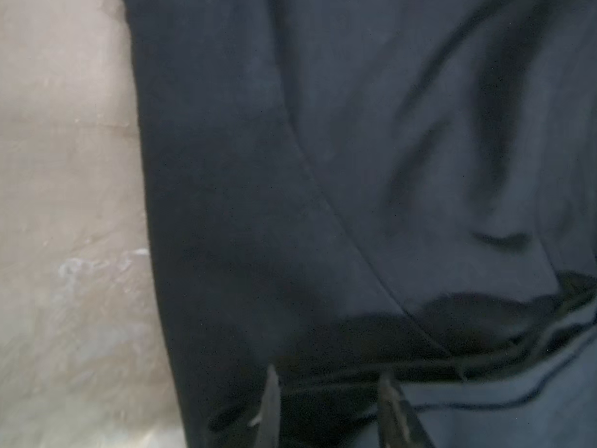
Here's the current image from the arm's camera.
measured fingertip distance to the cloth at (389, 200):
7 cm
